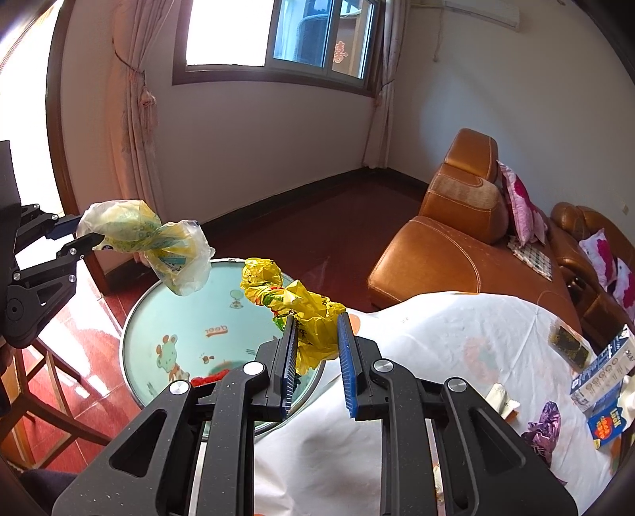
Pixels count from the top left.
What's the camera's distance to the yellow wrapper seen at (305, 313)? I need it in cm.
Answer: about 11.8 cm
Camera-to-table seen at (436, 337) range? I need it in cm.
Answer: about 22.9 cm
I'd like to know which is nearer the camera: the point at (485, 242) or the point at (259, 208).
Answer: the point at (485, 242)
What's the range from the camera to the point at (518, 208)? I need it in cm.
Answer: about 94.3 cm
Camera-to-sofa seen at (444, 254) range? I need it in cm.
Answer: about 77.6 cm
The point at (420, 137) — depth? I need it in cm.
Answer: about 210.2 cm
distance the yellow wrapper seen at (305, 313) and the sofa seen at (444, 254)
I need it in cm.
Answer: about 80.5 cm
